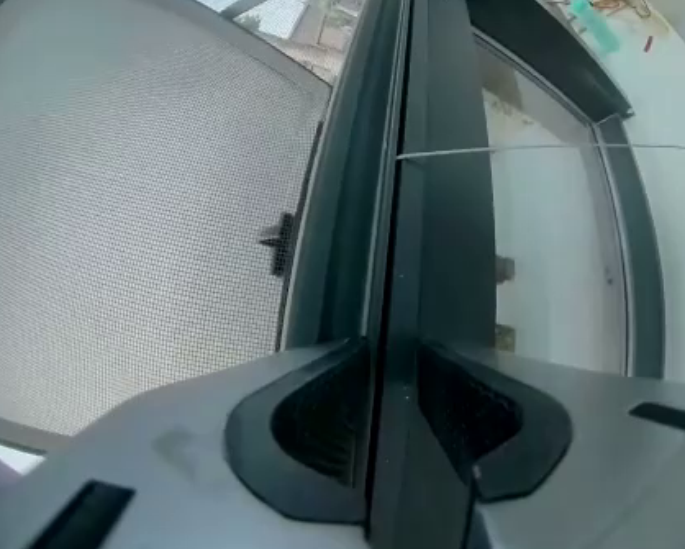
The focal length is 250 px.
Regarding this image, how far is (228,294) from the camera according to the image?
426mm

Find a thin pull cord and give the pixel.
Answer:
(548,148)

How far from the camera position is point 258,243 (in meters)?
0.450

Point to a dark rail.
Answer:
(410, 127)

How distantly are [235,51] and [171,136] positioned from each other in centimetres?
23.0

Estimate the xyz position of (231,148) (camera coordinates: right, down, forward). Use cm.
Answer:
(-21.1, -22.0, 40.6)

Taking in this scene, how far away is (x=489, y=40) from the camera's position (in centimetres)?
25.4

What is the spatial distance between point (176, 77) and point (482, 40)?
0.554 meters

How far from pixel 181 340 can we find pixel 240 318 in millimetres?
103

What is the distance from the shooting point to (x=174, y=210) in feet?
1.195

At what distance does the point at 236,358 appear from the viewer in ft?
1.435

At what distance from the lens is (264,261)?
1.504 feet

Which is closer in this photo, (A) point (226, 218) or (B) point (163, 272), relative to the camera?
(B) point (163, 272)

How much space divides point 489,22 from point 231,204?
1.800ft

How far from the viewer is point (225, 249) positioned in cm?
41.9

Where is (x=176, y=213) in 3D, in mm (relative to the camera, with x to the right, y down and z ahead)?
(-271, -85, 367)

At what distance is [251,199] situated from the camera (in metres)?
0.438

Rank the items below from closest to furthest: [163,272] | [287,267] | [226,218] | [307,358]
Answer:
[307,358], [163,272], [226,218], [287,267]

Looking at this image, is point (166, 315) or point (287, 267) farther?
point (287, 267)
